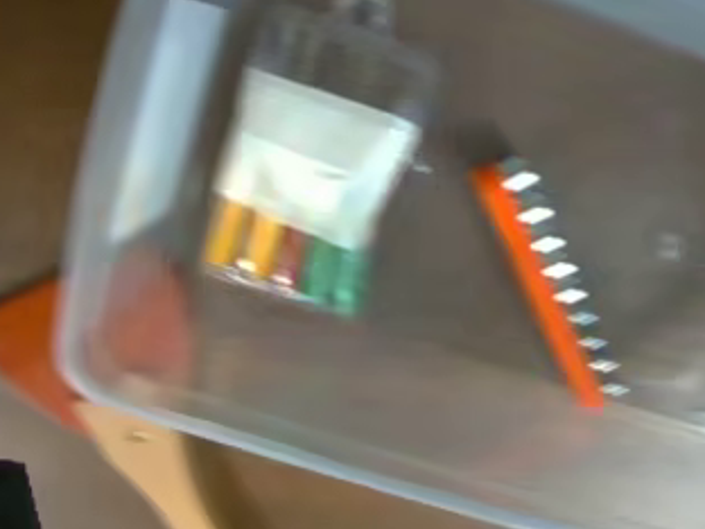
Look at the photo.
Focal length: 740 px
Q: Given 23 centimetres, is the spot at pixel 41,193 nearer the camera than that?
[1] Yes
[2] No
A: 2
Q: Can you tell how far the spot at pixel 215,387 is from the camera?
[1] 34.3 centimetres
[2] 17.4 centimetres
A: 1
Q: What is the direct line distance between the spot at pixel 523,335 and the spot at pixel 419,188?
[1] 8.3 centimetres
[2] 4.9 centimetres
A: 1
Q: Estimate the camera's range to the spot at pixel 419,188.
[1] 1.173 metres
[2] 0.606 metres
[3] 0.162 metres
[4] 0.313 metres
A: 4
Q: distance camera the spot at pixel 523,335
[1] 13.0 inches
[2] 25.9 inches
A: 1
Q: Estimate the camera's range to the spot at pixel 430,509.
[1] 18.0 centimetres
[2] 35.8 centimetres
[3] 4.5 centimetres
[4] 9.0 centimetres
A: 2
